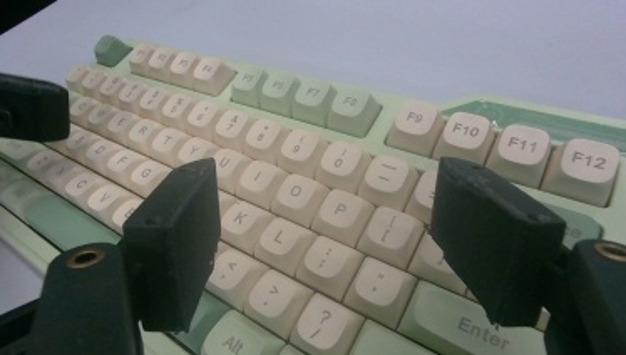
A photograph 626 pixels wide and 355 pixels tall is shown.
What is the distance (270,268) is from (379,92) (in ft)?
0.303

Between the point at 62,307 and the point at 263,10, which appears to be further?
the point at 263,10

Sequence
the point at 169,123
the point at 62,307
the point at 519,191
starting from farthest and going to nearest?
the point at 169,123, the point at 519,191, the point at 62,307

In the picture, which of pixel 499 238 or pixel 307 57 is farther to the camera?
pixel 307 57

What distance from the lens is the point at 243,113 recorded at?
16.6 centimetres

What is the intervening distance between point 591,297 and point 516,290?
1.4 centimetres

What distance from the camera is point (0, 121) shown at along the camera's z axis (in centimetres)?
14.8

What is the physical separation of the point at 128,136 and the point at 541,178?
18.1 centimetres

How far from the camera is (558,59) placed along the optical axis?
0.670 feet

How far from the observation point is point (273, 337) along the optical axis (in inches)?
4.41

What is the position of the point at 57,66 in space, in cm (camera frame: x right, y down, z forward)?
(-22.5, -9.8, 31.3)

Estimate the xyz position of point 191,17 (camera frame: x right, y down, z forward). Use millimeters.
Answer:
(-108, -142, 322)

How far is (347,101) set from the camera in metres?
0.155

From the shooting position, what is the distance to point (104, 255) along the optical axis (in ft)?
0.215

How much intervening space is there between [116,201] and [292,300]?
3.68 inches

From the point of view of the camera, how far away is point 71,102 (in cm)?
20.9

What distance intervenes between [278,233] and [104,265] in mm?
72

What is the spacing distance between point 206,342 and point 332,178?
7.1 cm

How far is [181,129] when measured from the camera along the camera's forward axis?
0.180 meters

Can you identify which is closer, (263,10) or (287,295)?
(287,295)

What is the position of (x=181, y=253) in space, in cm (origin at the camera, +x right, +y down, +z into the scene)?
(-2.6, 1.5, 7.0)

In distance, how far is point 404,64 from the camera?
22.6cm

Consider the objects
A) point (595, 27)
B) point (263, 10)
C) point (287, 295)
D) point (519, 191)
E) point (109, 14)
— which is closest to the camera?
point (519, 191)
